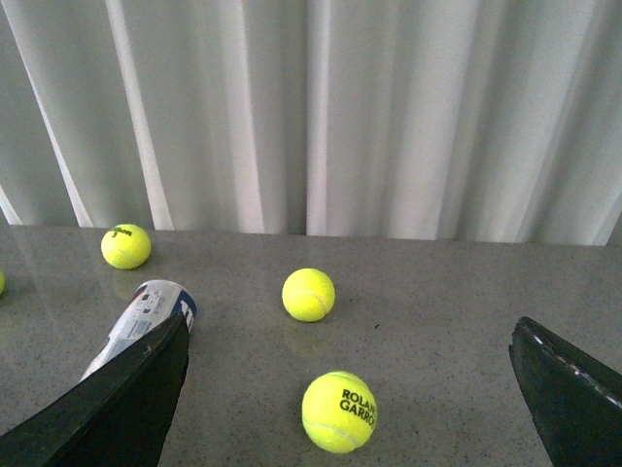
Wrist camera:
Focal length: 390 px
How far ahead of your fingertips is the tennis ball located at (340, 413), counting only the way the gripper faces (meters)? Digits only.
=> 0.134
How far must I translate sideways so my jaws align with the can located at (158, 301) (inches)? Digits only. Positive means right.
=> -6.8
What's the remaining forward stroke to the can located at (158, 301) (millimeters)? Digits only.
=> 250
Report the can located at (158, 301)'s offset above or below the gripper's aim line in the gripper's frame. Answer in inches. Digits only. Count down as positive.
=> 7.8
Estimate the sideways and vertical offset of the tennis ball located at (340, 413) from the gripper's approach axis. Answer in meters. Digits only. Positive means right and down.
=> 0.016, 0.224
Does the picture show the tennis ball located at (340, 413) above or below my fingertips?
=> below
